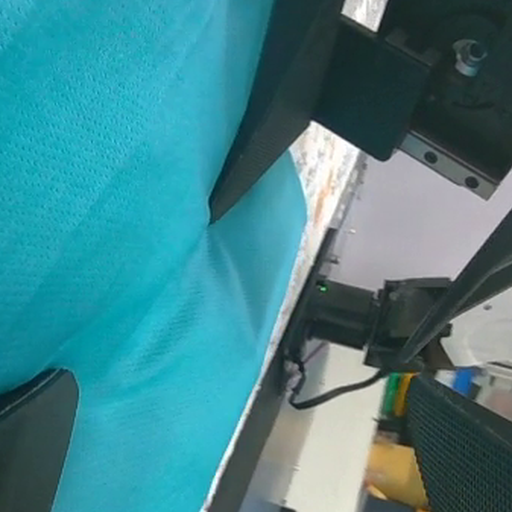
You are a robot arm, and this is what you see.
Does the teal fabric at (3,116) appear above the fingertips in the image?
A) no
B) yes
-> B
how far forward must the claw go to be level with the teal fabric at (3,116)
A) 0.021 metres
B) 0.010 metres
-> B
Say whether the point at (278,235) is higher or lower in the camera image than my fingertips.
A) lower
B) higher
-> B
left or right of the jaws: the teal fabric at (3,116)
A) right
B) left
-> B
